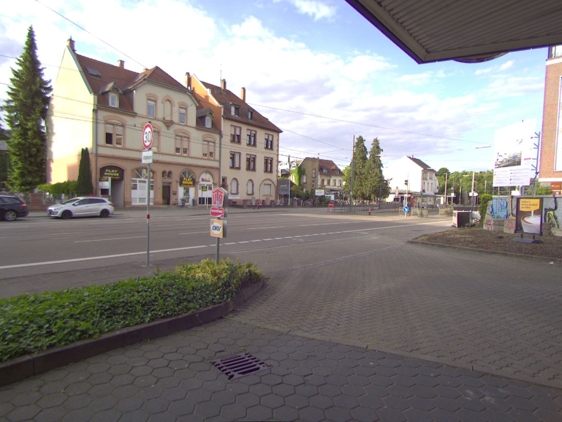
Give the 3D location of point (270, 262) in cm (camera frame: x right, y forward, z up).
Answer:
(-28, 927, -133)

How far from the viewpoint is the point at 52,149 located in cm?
3748

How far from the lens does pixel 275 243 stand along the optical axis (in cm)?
1327

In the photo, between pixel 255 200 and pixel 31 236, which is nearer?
pixel 31 236

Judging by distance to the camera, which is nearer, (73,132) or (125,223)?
(125,223)

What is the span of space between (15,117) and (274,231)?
37180mm

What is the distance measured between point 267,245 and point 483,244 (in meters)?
7.11

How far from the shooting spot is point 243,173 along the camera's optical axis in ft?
158

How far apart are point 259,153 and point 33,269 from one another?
144 feet

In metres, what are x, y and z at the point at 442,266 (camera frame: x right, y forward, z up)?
(3.94, 8.67, -1.31)

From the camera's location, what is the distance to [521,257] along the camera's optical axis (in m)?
9.64

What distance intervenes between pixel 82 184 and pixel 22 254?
80.1 feet

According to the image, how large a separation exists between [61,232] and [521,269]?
1535 centimetres

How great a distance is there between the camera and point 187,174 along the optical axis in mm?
40634

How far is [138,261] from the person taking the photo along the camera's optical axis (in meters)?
8.47

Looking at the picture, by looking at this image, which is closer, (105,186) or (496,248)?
(496,248)

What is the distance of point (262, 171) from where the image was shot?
5131 centimetres

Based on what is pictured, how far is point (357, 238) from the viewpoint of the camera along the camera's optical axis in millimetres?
15510

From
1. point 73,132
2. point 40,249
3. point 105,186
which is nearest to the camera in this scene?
point 40,249

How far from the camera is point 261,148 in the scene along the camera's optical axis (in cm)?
5083

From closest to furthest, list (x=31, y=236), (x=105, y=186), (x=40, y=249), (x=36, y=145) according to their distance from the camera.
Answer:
(x=40, y=249)
(x=31, y=236)
(x=105, y=186)
(x=36, y=145)

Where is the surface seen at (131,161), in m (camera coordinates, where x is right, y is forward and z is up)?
(-3.63, 8.21, 1.15)

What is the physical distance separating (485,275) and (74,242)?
1188 centimetres
